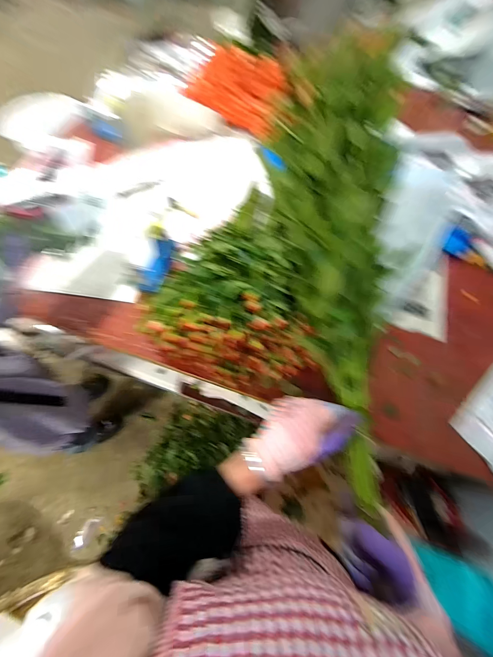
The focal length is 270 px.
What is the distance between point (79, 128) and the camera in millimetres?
1073

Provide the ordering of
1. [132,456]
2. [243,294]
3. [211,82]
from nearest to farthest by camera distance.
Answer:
1. [243,294]
2. [211,82]
3. [132,456]

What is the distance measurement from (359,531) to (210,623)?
0.20 m

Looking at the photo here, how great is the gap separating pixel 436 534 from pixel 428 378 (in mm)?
440

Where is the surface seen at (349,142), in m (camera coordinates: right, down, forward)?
(0.128, -0.232, 0.332)

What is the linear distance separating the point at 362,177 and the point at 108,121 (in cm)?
118.8

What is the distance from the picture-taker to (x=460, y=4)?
114.6 centimetres

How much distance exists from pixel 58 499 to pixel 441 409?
137.8cm

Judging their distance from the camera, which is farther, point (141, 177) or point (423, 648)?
point (141, 177)

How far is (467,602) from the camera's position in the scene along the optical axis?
53.6 cm

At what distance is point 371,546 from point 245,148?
1.19 meters

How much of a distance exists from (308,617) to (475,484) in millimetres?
556

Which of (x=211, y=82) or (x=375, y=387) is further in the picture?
(x=211, y=82)

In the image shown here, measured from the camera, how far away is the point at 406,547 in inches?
11.65

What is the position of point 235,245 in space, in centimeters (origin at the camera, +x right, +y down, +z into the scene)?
(-2.8, -21.9, 69.8)

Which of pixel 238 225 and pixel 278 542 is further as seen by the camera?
pixel 238 225

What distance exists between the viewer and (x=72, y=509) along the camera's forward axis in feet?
3.53

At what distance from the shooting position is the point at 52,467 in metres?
1.09

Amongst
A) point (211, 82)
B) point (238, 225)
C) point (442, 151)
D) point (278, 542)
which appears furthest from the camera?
point (211, 82)

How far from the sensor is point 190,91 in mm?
1018

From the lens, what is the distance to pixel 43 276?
695 mm

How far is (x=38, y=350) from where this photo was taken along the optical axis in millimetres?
1188

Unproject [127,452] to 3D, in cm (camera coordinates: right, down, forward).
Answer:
(-53.5, 55.9, 120.1)
